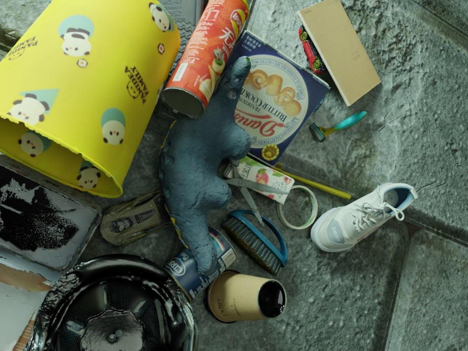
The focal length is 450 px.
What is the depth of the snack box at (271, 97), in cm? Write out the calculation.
Edge pixels: (231, 53), (317, 109)
True size across the line of sight ≈ 18.2 cm
Size in pixels = √((317 - 231)² + (109 - 53)²) = 103 px
Distance from the camera = focal length × true size / size in pixels = 450 × 18.2 / 103 = 79.5 cm
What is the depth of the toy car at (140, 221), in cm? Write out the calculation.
Edge pixels: (100, 233), (165, 208)
True size across the line of sight ≈ 11.5 cm
Size in pixels = √((165 - 100)² + (233 - 208)²) = 70 px
Distance from the camera = focal length × true size / size in pixels = 450 × 11.5 / 70 = 73.9 cm
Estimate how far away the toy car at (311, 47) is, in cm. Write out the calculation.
Edge pixels: (298, 28), (322, 73)
True size across the line of sight ≈ 10.4 cm
Size in pixels = √((322 - 298)² + (73 - 28)²) = 51 px
Distance from the camera = focal length × true size / size in pixels = 450 × 10.4 / 51 = 91.8 cm
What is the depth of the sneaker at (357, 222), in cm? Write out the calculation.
Edge pixels: (313, 242), (415, 191)
True size across the line of sight ≈ 22.8 cm
Size in pixels = √((415 - 313)² + (242 - 191)²) = 114 px
Distance from the camera = focal length × true size / size in pixels = 450 × 22.8 / 114 = 90.0 cm
